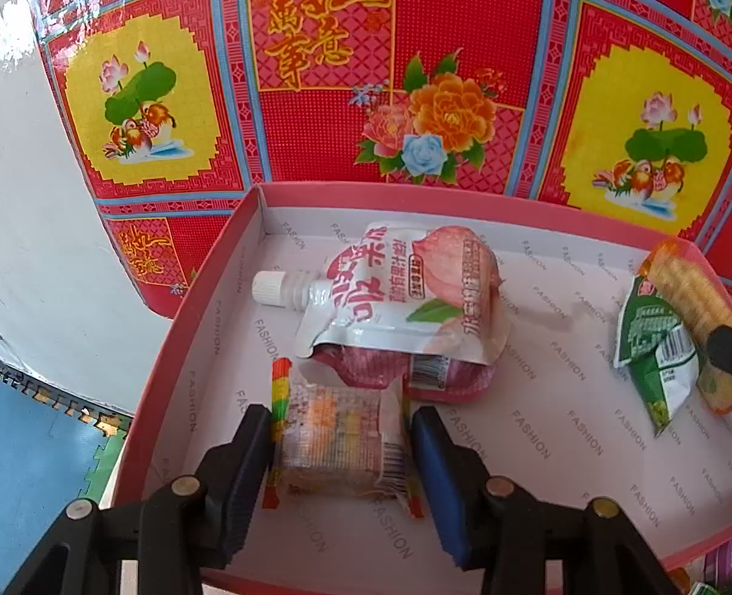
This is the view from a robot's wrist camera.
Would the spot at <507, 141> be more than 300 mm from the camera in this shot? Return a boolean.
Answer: false
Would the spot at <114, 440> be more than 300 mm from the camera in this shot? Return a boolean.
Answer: true
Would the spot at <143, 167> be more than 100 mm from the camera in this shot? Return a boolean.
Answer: true
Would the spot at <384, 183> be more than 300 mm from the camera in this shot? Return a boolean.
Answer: false
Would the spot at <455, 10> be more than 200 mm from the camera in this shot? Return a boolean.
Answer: false
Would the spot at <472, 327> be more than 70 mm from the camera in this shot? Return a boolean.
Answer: true
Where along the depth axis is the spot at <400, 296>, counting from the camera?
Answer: 126 mm
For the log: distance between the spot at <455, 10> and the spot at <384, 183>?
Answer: 93 mm
